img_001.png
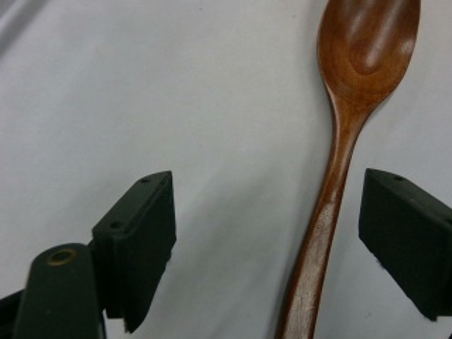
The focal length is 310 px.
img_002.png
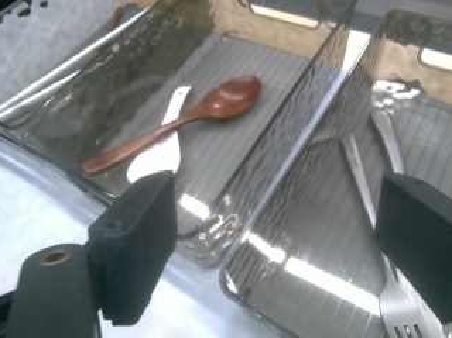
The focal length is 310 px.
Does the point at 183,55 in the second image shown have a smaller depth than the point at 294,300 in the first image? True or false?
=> False.
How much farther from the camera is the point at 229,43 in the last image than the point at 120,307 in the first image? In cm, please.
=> 30.3 cm.
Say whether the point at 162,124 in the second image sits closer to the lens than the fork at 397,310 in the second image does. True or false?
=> False.
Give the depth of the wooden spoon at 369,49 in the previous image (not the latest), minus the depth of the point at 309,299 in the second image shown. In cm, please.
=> -8.3 cm.
